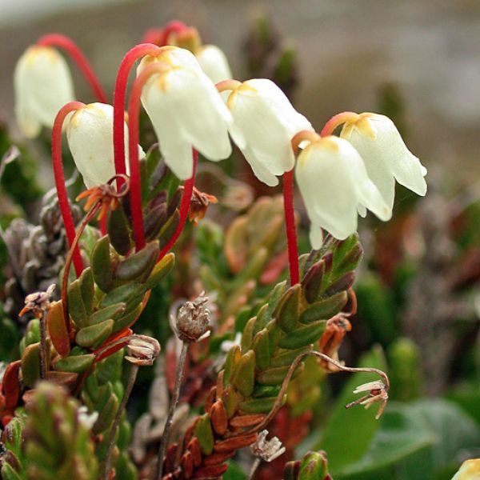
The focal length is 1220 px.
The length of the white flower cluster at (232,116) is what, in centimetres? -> 2.3
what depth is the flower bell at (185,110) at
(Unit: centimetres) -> 6.3
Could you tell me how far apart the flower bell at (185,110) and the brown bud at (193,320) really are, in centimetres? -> 1.3
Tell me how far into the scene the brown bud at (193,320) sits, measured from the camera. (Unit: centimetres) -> 7.0
